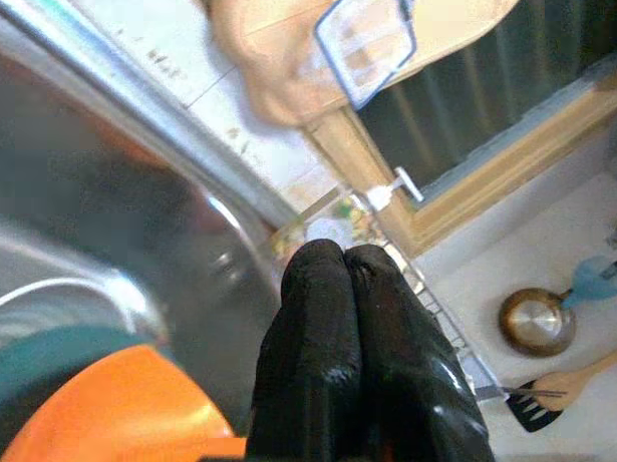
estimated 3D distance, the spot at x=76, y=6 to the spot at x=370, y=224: 13.9 inches.
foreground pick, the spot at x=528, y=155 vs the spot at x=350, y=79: The spot at x=350, y=79.
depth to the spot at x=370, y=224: 19.1 inches.
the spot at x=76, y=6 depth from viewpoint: 13.0 inches.
